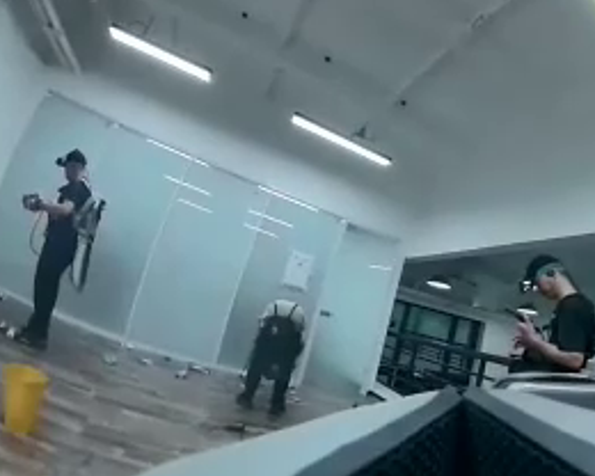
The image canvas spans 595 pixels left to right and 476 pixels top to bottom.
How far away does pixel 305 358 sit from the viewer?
4.90 m

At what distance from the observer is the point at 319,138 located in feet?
16.99

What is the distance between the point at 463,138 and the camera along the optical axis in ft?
13.46

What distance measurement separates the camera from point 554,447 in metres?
0.05

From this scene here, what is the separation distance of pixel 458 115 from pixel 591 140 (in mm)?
1731

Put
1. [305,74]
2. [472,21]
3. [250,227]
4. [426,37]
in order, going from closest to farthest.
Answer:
1. [472,21]
2. [426,37]
3. [305,74]
4. [250,227]

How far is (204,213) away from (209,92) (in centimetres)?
165.5

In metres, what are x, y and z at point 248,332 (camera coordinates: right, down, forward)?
(-0.676, 1.227, 4.760)

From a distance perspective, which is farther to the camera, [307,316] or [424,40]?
[307,316]

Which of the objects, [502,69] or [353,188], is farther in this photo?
[353,188]

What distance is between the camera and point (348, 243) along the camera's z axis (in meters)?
5.21

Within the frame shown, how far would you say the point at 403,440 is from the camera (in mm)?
76

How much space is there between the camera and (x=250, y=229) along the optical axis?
490.1 cm

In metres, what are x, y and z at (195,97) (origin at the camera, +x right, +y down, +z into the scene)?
(-1.470, -1.862, 4.857)

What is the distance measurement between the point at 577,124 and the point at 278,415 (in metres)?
4.15

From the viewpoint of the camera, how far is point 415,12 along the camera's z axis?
280.5 cm

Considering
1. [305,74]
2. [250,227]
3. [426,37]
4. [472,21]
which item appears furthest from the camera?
[250,227]

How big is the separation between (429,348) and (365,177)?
2898mm

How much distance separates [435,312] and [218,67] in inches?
193.60

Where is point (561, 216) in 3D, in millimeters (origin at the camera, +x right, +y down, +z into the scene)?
(2390, -199, 2554)

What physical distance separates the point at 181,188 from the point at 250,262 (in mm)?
1283

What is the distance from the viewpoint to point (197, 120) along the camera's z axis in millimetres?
4851
